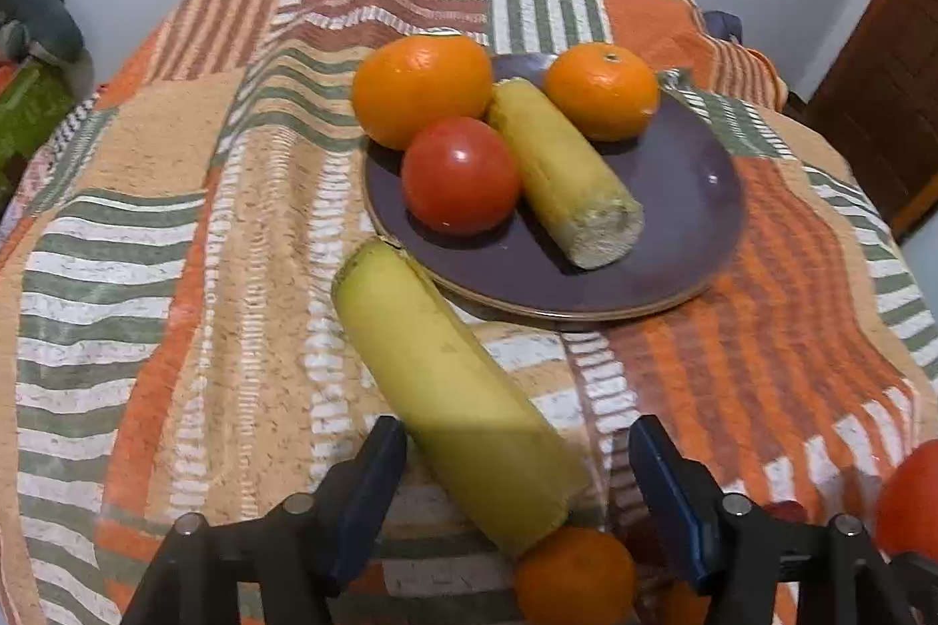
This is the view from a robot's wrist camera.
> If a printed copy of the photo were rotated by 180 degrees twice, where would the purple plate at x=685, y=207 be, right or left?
right
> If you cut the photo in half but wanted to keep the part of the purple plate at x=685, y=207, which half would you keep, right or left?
right
